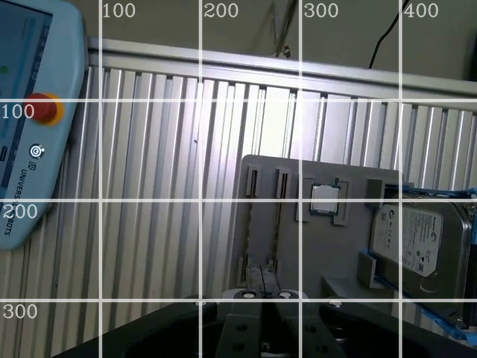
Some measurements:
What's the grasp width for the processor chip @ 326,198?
Around 0.034 meters across.
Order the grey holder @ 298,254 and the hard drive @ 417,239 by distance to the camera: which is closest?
That would be the hard drive.
